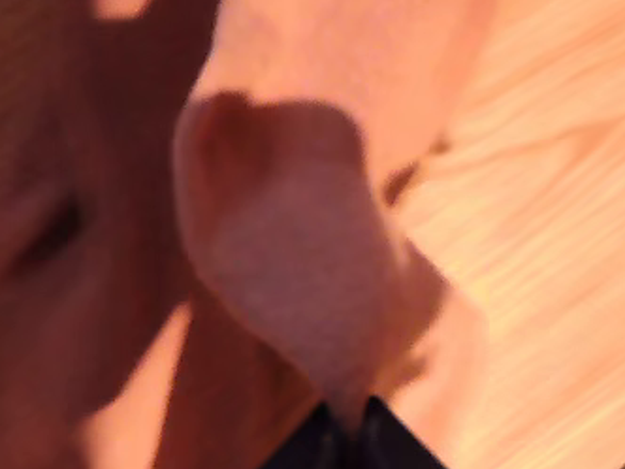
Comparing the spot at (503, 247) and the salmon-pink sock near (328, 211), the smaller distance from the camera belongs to the salmon-pink sock near (328, 211).
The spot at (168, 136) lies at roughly 21.2 cm from the camera.
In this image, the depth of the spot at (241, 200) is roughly 14.6 cm.
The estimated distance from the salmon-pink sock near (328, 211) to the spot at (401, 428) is 4.4 cm.
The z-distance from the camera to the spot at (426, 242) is 23.7 cm.
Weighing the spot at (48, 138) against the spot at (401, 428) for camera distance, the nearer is the spot at (401, 428).
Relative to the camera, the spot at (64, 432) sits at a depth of 20.9 cm.
